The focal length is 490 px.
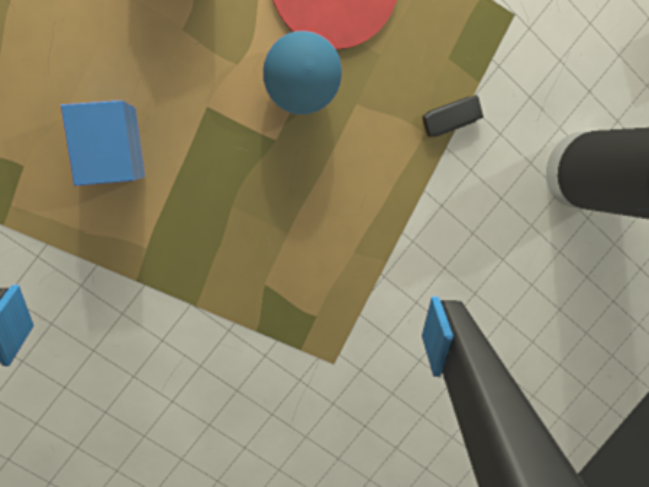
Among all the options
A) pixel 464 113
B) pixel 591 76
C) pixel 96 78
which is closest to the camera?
pixel 96 78

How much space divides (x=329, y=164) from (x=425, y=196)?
3.42 inches

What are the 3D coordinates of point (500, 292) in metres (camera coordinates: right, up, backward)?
(0.156, -0.043, -0.452)

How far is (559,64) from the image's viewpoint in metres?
0.42

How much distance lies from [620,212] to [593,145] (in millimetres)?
55

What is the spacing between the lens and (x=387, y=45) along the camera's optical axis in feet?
1.28

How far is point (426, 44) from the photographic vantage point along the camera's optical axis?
1.305ft

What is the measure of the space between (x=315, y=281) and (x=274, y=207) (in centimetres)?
7.1

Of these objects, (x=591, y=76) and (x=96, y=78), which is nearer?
(x=96, y=78)

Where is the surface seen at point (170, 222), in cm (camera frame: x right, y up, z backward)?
(-12.1, 1.6, -38.1)

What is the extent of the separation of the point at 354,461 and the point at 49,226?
1.080 feet

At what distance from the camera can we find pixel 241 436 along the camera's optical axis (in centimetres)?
42.6

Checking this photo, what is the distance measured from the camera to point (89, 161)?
31.1cm

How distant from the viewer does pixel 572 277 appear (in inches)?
18.30

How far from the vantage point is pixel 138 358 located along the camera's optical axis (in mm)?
395

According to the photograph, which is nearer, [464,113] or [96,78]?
[96,78]

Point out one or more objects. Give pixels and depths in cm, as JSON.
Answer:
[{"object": "block", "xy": [103, 142], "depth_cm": 31.1}, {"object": "plug", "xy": [452, 116], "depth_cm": 40.3}, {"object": "ball", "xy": [302, 73], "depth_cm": 32.7}]

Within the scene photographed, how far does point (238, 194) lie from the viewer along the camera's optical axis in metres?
0.39
